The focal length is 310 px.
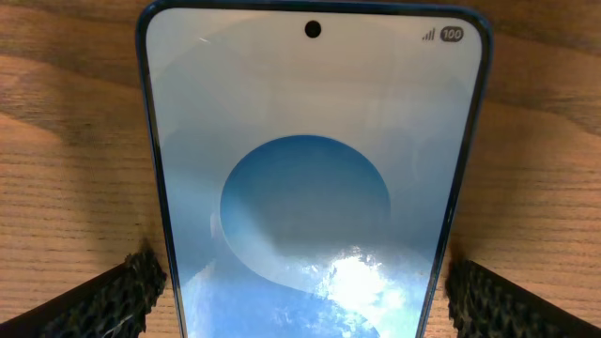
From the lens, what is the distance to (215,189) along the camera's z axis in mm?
76

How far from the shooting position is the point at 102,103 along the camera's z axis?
7.6 centimetres

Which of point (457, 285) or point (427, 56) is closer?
point (427, 56)

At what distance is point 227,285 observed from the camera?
0.09 m

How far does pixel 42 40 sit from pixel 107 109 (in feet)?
0.07

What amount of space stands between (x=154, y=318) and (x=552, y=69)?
13.7cm

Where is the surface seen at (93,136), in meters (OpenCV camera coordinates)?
(-0.055, -0.009, 0.079)

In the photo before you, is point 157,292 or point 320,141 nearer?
point 320,141

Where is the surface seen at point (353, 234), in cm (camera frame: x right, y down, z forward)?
(1.3, 1.7, 8.1)

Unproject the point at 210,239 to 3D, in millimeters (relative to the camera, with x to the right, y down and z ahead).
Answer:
(-25, 19, 82)

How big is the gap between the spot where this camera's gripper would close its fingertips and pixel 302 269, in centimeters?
1.2

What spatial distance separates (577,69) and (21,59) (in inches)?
5.26

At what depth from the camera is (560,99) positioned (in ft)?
0.25

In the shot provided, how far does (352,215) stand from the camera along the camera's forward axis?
0.08m

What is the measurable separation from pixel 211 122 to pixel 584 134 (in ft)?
0.31

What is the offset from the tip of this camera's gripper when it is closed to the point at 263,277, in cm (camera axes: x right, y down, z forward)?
(-1.0, -0.3, -0.9)

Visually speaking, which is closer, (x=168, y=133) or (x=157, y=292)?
(x=168, y=133)

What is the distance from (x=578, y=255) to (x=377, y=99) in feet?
0.27

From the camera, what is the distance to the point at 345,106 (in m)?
0.07

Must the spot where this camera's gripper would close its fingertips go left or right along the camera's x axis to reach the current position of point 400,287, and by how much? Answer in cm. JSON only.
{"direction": "right", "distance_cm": 2.9}

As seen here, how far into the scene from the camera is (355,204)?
0.254 feet

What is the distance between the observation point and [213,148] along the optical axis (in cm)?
7.3

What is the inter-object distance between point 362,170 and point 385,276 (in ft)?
0.11

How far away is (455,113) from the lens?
0.07 metres
